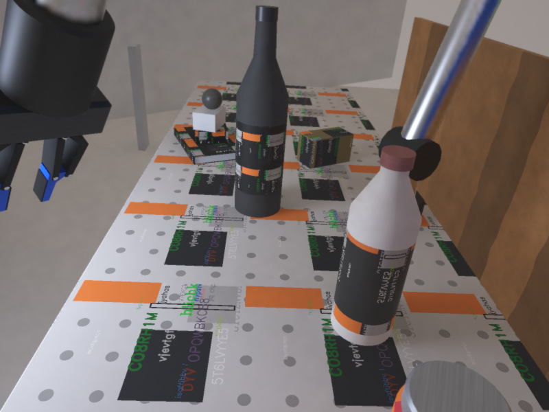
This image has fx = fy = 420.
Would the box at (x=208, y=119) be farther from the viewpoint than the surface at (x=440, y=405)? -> Yes.
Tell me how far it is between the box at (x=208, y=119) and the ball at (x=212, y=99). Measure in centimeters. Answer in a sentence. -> The Euclidean distance from the box at (x=208, y=119) to the ball at (x=212, y=99) measures 4.0 cm.
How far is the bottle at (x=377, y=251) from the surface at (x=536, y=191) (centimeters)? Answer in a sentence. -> The distance separating the bottle at (x=377, y=251) and the surface at (x=536, y=191) is roughly 50.3 cm.
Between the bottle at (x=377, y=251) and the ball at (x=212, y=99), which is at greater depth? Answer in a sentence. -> For the bottle at (x=377, y=251) versus the ball at (x=212, y=99), the deeper object is the ball.
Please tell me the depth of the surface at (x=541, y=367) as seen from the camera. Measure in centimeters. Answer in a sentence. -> The estimated depth of the surface at (x=541, y=367) from the camera is 69.8 cm.
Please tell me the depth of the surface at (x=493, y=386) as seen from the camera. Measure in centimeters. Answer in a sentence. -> The distance from the camera to the surface at (x=493, y=386) comes out to 24.2 cm.
